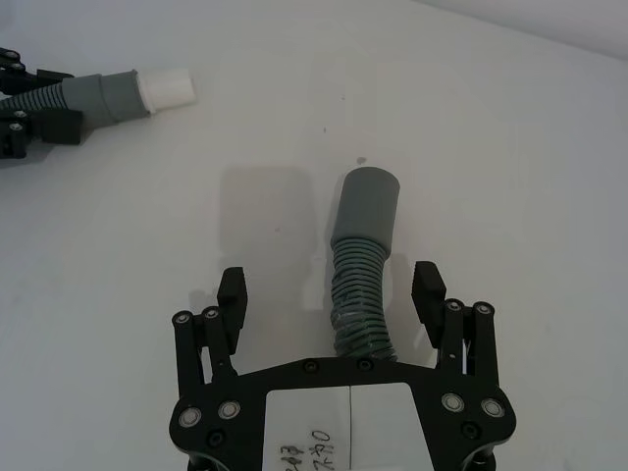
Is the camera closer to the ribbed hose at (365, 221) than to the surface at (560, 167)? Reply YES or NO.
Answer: YES
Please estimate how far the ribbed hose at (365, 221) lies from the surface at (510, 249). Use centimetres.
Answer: roughly 7.8 centimetres
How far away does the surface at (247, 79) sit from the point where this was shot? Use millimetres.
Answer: roughly 220 millimetres
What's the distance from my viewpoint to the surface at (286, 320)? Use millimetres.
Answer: roughly 164 millimetres
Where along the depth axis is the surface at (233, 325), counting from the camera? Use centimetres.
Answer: roughly 15.0 centimetres
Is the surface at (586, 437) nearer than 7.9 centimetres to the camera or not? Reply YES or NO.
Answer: NO
